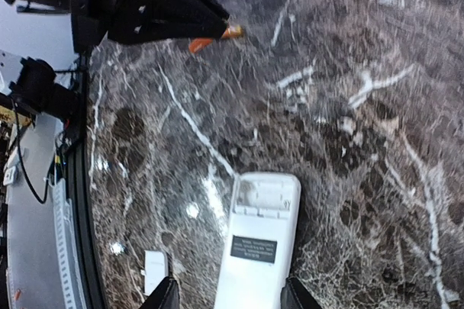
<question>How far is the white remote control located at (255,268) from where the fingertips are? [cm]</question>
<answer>approximately 9.5 cm</answer>
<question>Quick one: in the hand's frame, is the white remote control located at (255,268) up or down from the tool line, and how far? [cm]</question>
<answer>6.6 cm down</answer>
